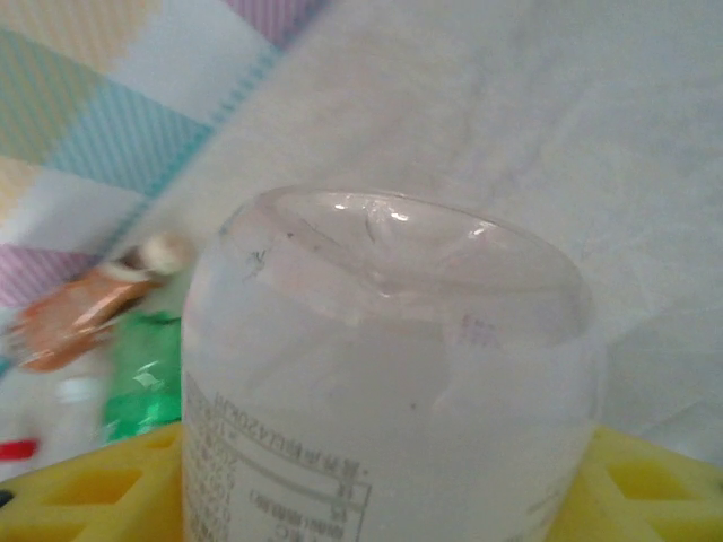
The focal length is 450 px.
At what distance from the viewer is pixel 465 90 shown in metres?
0.27

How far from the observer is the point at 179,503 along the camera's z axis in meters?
0.07

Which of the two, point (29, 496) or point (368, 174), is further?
point (368, 174)

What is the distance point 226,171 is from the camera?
34.6cm

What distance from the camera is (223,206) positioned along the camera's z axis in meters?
0.34

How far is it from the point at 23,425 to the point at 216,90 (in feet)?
1.27

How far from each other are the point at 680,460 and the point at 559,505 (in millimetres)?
24

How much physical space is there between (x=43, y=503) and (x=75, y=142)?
0.33 m

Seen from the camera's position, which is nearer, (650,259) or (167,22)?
(650,259)

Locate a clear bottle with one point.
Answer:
(384, 373)

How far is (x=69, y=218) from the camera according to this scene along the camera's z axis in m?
0.38

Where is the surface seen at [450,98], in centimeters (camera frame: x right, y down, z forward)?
(5.8, -10.6, 27.1)

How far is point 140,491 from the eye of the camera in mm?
62

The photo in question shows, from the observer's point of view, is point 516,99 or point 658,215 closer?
point 658,215

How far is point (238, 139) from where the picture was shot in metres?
0.34

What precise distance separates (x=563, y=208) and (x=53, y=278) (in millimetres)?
445

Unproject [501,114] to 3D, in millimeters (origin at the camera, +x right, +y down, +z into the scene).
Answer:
(84, -92, 257)

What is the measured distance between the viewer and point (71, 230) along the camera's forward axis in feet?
1.27
